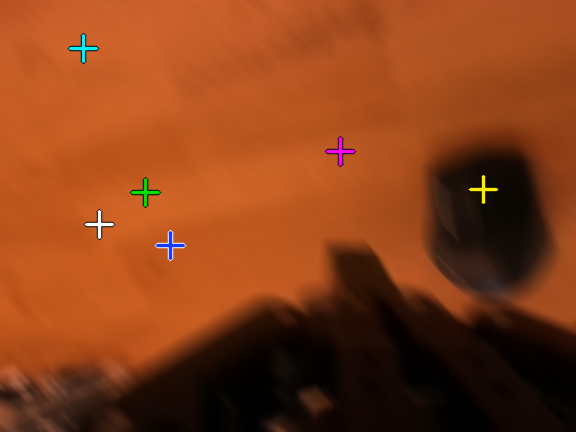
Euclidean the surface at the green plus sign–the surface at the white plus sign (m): 0.05
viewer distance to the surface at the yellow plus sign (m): 0.30
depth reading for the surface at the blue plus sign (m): 0.38
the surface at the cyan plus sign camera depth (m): 0.32
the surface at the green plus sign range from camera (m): 0.37
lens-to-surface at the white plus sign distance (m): 0.38
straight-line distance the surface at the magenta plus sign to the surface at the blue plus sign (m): 0.15
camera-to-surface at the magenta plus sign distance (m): 0.33
